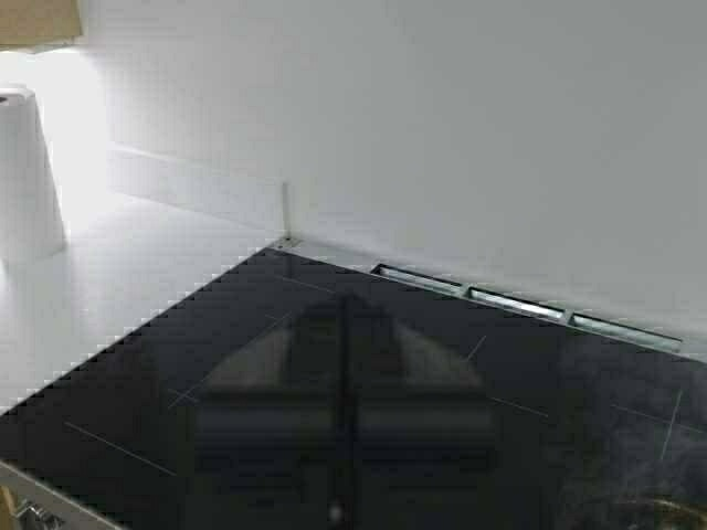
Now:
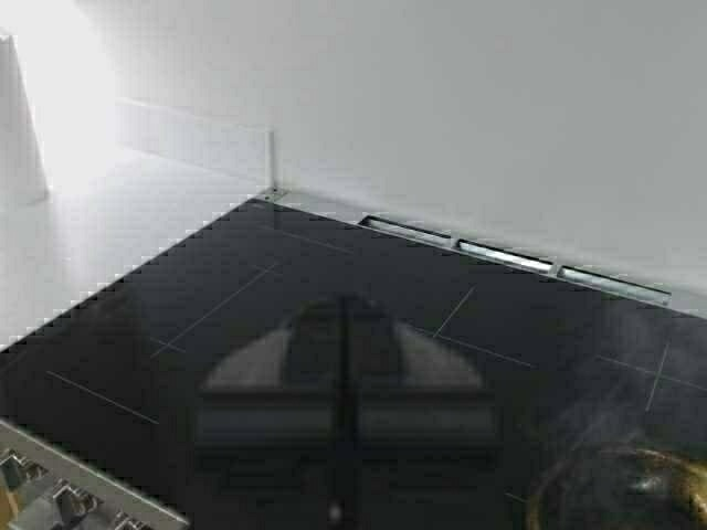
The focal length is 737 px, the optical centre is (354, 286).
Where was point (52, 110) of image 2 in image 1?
[70, 165]
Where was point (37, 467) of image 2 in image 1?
[54, 518]
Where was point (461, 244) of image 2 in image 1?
[469, 291]
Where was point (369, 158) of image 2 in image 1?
[380, 208]
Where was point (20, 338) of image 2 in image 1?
[37, 391]
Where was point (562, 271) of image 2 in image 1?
[573, 318]
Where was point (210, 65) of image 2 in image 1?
[224, 121]
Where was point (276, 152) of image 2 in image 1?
[289, 204]
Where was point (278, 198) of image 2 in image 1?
[291, 247]
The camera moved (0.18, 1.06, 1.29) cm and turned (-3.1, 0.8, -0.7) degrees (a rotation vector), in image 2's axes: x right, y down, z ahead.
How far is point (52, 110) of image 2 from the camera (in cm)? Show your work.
In image 1: (70, 165)
Lens distortion: small
With the camera's turn undone = (70, 165) rotated by (3.1, -0.8, 0.7) degrees = (57, 119)
Parallax in y = 119 - 110 = 9 px, too small to triangulate
Depth ≈ 117.0 cm
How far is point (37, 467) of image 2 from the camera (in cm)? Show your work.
In image 1: (54, 518)
Lens distortion: small
With the camera's turn undone = (54, 518) rotated by (3.1, -0.8, 0.7) degrees = (44, 472)
Parallax in x = 44 - 37 = 7 px, too small to triangulate
Depth ≈ 67.3 cm
